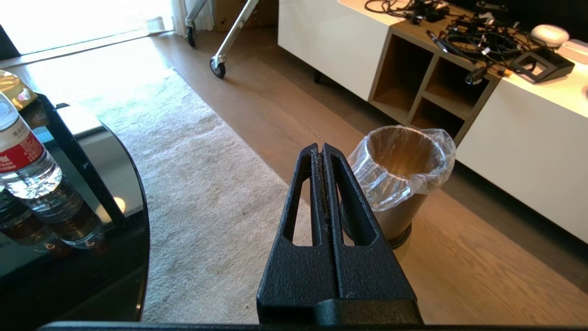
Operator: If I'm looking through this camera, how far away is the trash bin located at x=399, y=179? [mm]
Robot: The camera is 661 mm from the trash bin located at x=399, y=179.
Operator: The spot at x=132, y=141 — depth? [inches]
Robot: 45.0 in from the camera.
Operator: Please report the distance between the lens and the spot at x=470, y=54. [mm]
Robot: The depth is 841 mm.
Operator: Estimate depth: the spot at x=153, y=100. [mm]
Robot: About 1324 mm.
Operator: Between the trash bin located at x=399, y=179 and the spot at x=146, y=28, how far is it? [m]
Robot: They're about 1.772 m apart.
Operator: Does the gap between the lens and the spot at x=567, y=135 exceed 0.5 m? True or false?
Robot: true
